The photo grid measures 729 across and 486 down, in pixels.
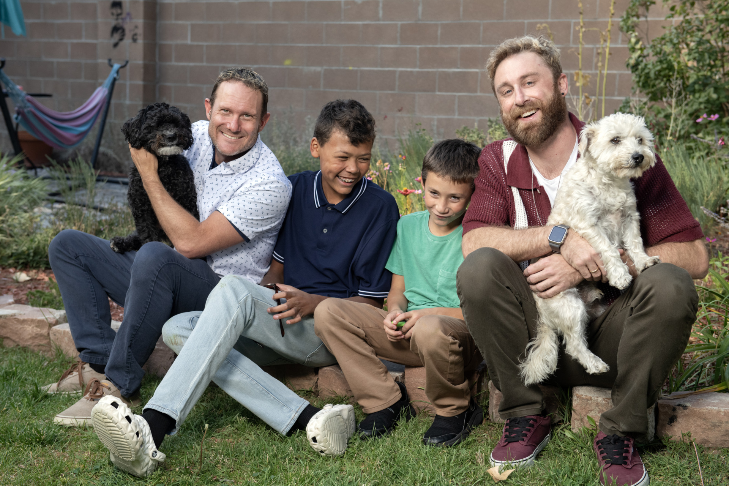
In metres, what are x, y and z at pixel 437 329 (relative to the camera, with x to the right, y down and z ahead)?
(0.29, 0.34, 2.34)

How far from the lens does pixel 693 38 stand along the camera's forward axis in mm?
5090

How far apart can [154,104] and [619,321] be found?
229 centimetres

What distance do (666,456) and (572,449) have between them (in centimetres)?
33

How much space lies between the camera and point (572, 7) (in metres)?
6.31

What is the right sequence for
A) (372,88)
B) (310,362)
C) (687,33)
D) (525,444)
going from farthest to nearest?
(372,88)
(687,33)
(310,362)
(525,444)

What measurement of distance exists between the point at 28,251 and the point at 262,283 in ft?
8.78

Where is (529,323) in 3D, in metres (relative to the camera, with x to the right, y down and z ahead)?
(0.64, 0.31, 2.31)

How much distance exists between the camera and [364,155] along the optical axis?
286cm

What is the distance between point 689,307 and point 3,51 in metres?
10.1

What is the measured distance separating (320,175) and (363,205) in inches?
11.9

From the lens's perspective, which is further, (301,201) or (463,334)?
(301,201)

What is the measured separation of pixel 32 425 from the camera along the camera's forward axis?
2545mm

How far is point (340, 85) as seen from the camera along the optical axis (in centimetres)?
757

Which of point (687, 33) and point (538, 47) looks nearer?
point (538, 47)

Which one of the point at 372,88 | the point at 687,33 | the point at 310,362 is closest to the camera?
the point at 310,362

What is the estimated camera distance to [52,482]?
86.4 inches

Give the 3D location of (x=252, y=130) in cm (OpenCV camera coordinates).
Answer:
(-54, -55, 290)

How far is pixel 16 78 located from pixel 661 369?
9776mm

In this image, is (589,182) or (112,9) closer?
(589,182)

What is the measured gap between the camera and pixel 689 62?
526 cm

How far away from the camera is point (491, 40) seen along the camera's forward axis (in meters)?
6.79

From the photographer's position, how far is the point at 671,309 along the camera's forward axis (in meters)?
1.97
